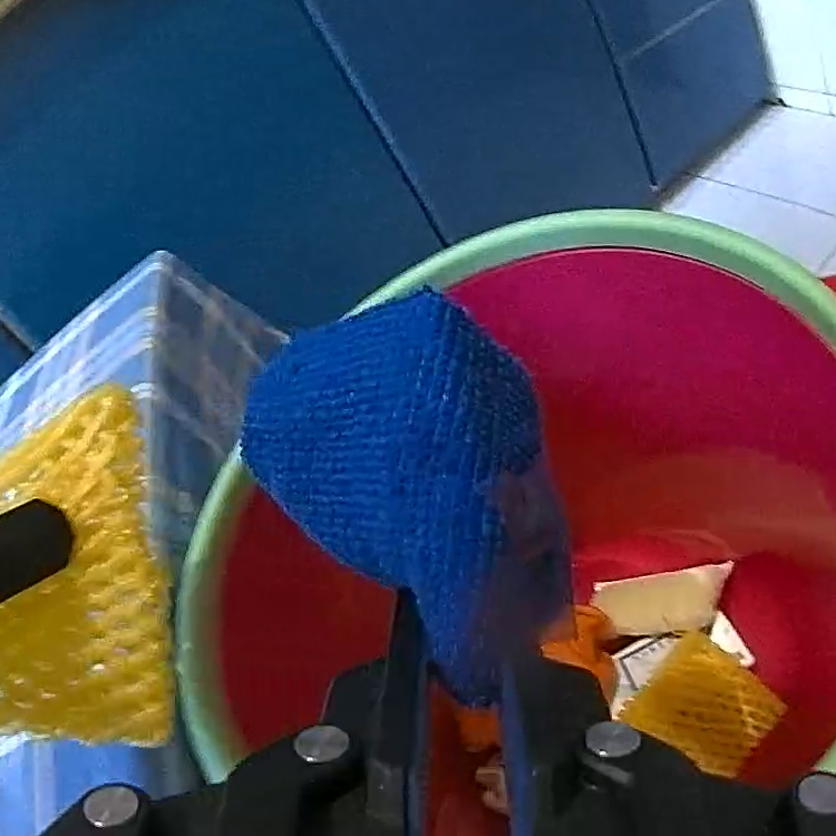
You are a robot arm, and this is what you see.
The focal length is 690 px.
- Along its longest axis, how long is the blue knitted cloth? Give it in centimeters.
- 7.1 cm end to end.
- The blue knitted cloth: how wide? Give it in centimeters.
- That'd be about 4.4 cm.
